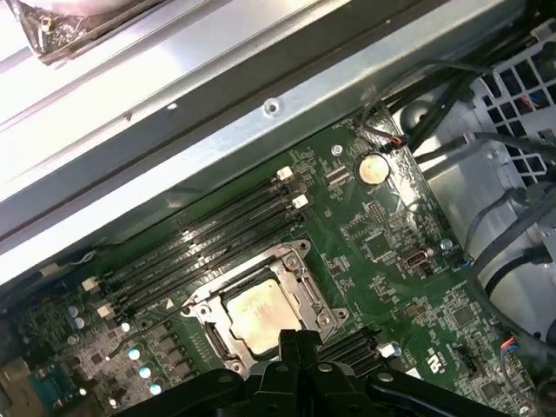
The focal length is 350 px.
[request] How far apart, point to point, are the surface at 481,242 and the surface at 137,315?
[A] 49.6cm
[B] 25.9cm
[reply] B
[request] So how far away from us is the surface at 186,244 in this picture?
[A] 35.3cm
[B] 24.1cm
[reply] B
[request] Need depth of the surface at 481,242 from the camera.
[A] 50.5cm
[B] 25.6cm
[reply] B
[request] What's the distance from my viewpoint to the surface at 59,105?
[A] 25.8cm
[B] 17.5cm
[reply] A
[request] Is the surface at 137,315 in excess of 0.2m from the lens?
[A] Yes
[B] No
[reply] A
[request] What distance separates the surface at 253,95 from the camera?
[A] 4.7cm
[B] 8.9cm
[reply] B
